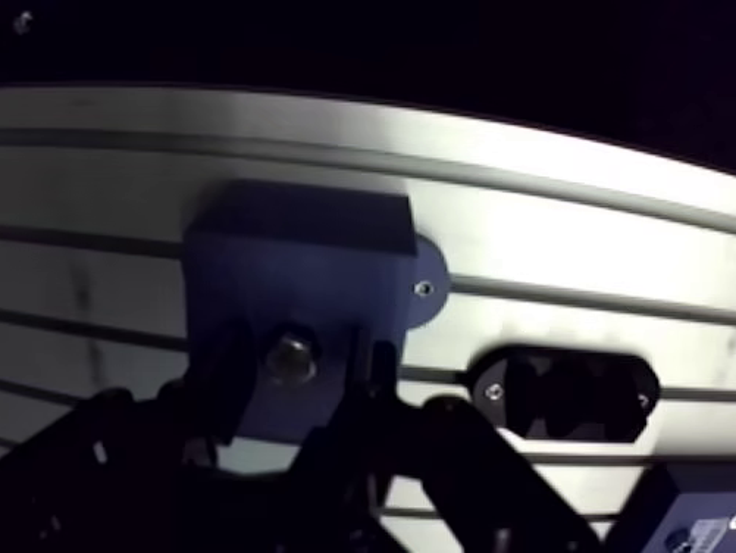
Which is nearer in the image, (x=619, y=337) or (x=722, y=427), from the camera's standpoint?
(x=619, y=337)

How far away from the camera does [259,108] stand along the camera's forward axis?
22.4 cm

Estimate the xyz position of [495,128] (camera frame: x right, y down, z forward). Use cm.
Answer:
(5.2, -6.1, 22.4)

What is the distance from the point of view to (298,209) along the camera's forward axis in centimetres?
20.3

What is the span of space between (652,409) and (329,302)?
19.2 cm

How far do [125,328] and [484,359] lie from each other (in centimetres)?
18.0

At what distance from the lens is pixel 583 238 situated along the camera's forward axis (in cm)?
24.1

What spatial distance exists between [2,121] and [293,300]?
18.3 centimetres

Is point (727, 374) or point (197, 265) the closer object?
point (197, 265)

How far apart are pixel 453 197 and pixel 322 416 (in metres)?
0.107

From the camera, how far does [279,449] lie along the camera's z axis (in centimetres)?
29.2

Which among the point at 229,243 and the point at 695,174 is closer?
the point at 229,243

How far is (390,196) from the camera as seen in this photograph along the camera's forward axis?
232 millimetres

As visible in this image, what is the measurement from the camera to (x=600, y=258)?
0.802 feet

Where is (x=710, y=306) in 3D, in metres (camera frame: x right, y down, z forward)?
(0.176, 0.015, 0.251)

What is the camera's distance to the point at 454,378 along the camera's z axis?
0.277 m

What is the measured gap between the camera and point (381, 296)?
178 millimetres

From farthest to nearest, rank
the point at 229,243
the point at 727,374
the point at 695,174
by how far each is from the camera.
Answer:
the point at 727,374, the point at 695,174, the point at 229,243

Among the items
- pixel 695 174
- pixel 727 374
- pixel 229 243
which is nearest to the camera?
pixel 229 243

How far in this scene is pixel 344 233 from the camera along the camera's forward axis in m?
0.185

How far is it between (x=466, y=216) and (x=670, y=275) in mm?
108

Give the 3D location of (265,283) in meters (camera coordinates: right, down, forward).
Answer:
(-0.033, 0.002, 0.178)

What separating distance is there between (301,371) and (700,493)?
245 mm
